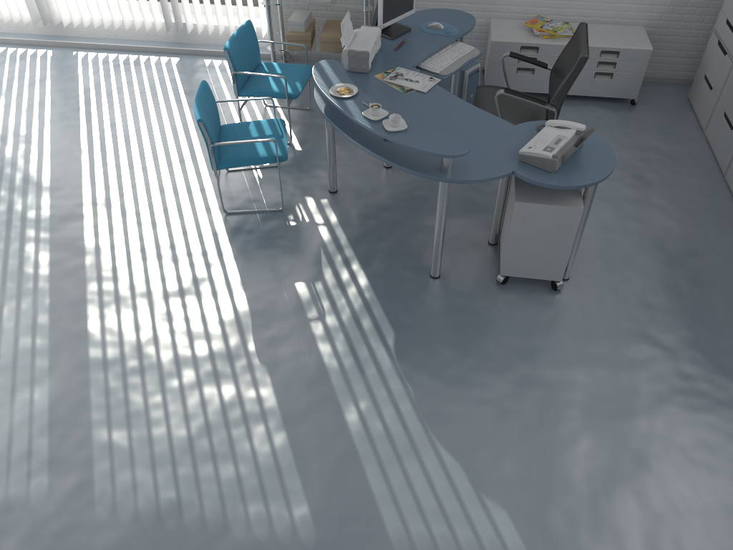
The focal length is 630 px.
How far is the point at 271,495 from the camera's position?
280 centimetres

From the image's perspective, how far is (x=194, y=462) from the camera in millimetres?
2910

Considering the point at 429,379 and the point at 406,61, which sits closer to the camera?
the point at 429,379

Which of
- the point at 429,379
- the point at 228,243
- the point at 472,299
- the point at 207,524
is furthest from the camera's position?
the point at 228,243

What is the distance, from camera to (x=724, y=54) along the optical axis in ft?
15.4

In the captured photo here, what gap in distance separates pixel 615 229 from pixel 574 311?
32.9 inches

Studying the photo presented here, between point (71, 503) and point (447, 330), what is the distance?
1.99 metres

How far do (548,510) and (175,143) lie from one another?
365cm

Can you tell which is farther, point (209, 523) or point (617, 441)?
point (617, 441)

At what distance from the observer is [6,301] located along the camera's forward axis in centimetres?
364

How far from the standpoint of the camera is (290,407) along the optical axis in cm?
312

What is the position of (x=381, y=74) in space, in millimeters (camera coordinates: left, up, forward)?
(-97, 1255, 3982)

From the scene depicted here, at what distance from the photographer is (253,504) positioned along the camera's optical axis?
276 cm

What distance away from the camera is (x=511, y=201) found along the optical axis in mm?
3494

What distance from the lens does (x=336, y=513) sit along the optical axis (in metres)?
2.73

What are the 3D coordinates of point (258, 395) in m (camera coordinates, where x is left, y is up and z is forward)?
(0.54, -0.60, 3.17)

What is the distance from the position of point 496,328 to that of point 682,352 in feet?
3.20

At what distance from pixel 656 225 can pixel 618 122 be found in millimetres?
1275

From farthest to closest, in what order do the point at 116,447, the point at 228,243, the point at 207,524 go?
the point at 228,243 > the point at 116,447 > the point at 207,524

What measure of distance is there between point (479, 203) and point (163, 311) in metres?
2.15

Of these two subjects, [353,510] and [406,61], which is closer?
[353,510]

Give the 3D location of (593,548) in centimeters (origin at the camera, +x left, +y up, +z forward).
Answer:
(-94, -113, 263)

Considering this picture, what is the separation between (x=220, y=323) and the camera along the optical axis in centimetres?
352
